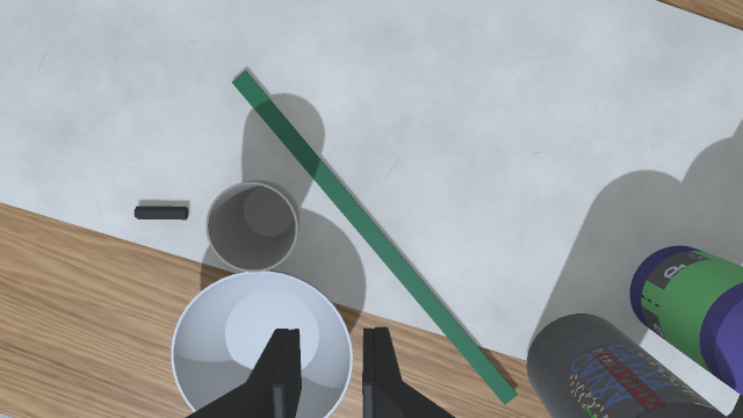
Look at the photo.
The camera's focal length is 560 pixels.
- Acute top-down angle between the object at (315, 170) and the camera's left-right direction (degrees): 50
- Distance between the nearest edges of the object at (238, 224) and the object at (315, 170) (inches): 0.7
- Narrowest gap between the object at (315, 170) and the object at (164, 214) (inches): 2.8
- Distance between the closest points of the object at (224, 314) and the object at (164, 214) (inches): 1.9
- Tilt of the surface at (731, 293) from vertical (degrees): 0
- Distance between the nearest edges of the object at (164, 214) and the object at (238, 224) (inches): 1.3
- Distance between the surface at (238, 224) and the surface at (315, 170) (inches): 2.2
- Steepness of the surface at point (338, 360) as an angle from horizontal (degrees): 59
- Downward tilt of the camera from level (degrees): 81
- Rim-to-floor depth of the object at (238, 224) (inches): 2.0
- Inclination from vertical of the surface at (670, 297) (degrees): 0
